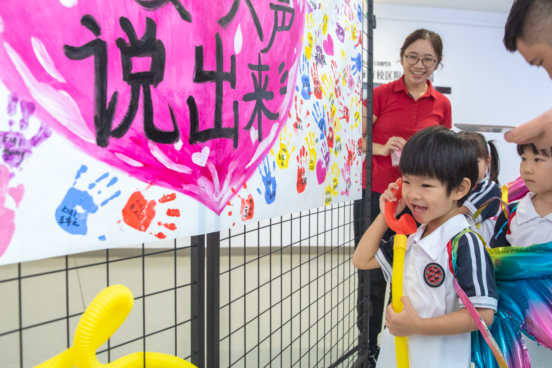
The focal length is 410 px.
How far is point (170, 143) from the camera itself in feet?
2.39

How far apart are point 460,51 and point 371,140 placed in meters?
3.92

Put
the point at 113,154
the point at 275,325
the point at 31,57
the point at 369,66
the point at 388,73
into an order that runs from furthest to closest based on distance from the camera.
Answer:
the point at 388,73, the point at 275,325, the point at 369,66, the point at 113,154, the point at 31,57

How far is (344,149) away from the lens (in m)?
1.52

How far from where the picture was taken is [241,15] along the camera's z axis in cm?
88

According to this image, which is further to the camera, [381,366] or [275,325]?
[275,325]

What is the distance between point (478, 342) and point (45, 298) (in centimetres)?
297

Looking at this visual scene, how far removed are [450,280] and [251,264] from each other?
261 centimetres

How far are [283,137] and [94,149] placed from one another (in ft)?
1.87

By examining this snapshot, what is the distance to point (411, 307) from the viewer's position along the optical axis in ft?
3.09

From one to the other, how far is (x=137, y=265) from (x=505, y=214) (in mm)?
3215

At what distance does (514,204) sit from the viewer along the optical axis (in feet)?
5.12

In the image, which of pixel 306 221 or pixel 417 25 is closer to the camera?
pixel 306 221

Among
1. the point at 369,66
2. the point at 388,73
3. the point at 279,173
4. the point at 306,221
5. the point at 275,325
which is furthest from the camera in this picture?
the point at 388,73

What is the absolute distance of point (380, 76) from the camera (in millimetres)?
4833

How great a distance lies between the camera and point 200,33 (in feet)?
2.51

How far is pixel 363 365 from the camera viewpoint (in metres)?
1.83

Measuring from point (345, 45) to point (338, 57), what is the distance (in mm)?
93

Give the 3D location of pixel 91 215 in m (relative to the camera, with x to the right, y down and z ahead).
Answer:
(-0.27, 0.05, 0.61)

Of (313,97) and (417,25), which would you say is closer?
(313,97)

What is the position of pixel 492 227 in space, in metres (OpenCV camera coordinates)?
(0.81, 0.16, 1.50)

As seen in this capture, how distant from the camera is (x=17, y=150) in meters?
0.52

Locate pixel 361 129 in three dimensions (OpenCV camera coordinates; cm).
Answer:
(37, -23, 172)
